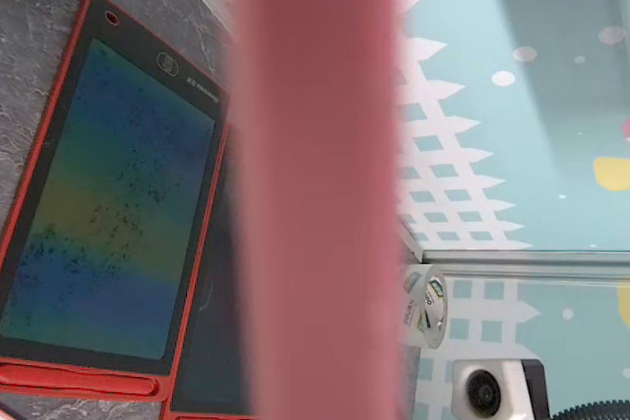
Depth to the tablet at [83, 302], please.
A) 63.0 cm B) 34.1 cm
Answer:
B
How much does the tablet at [83, 302] measure along its longest side?
A) 7.5 cm B) 23.2 cm C) 13.2 cm D) 4.3 cm
Answer:
B
